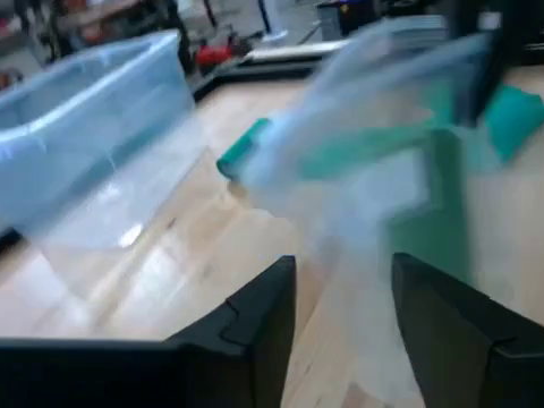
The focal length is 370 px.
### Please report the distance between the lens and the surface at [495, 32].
About 11.1cm.

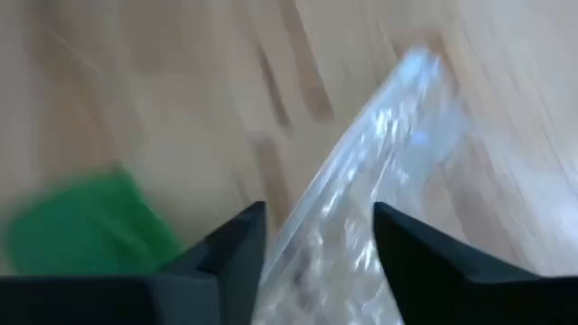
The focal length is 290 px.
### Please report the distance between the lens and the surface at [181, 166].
About 13.2cm.

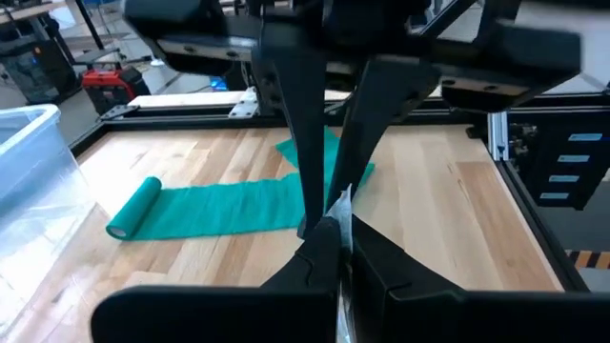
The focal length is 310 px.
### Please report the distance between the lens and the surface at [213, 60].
About 15.8cm.

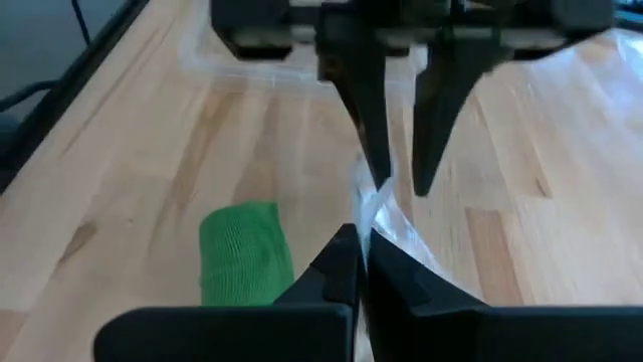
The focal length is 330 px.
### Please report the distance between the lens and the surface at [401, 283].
About 6.7cm.

